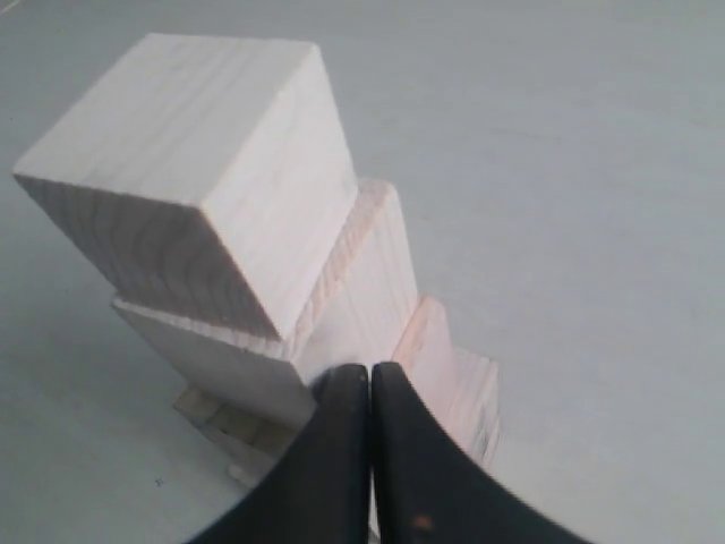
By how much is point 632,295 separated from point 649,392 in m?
0.057

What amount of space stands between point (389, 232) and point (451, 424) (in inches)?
4.00

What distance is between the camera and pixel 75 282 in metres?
0.399

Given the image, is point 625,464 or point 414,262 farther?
point 414,262

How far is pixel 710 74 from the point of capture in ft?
1.333

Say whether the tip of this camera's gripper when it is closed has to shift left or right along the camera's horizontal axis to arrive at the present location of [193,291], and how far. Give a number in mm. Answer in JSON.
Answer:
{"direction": "left", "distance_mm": 32}

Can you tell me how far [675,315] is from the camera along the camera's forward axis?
0.972 ft

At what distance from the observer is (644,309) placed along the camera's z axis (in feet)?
0.989

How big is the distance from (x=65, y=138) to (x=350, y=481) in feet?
0.231

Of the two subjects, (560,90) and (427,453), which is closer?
(427,453)

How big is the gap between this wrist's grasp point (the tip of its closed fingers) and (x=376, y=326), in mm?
22

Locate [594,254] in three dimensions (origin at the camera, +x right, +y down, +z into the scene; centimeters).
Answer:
(13.7, 0.2, 32.9)

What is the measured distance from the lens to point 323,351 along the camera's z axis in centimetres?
11.2

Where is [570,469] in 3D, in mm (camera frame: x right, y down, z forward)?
(97, 101, 259)

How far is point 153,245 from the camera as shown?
0.300 feet

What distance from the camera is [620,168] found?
36.7cm

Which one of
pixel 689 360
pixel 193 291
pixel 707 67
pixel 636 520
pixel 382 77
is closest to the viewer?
pixel 193 291

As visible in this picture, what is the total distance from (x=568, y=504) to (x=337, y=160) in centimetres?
21.4

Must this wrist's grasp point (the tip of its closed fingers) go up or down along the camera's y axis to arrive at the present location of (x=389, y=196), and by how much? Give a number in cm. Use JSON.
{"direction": "up", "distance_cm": 4.6}

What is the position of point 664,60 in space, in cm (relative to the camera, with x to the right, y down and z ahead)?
(23.0, -14.3, 42.6)

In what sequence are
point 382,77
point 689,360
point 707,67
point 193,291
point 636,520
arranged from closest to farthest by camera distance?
point 193,291 < point 636,520 < point 689,360 < point 707,67 < point 382,77

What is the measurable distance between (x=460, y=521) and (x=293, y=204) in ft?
0.187

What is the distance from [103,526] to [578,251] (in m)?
0.299

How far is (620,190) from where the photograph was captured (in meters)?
0.355

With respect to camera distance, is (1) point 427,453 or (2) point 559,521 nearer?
(1) point 427,453

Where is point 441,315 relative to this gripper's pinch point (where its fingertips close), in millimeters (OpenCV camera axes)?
(22, -14, 46)

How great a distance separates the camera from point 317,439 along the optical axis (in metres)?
0.086
